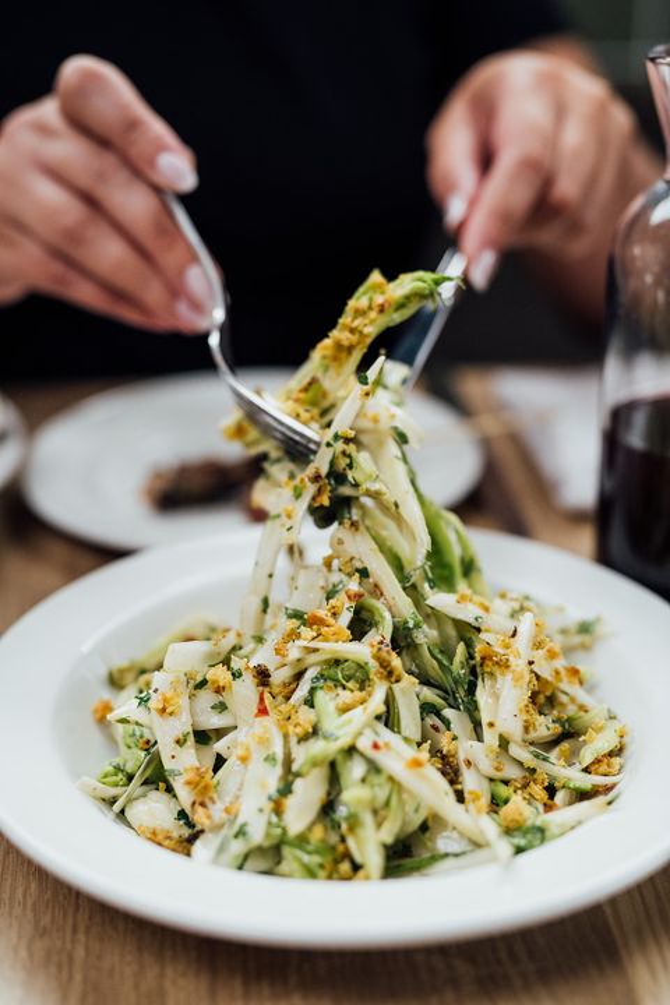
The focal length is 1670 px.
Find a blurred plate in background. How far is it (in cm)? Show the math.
Location: (179, 432)
Edges: (28, 469), (476, 440)
Size in the image = sqrt((476 - 28)^2 + (469 - 440)^2) = 449 px
True size: about 21.5 cm
Distance = focal length * true size / size in the image = 1670 * 21.5 / 449 = 80.0 cm
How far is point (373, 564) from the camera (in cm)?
57.6
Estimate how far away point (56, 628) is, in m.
0.608
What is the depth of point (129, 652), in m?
0.621
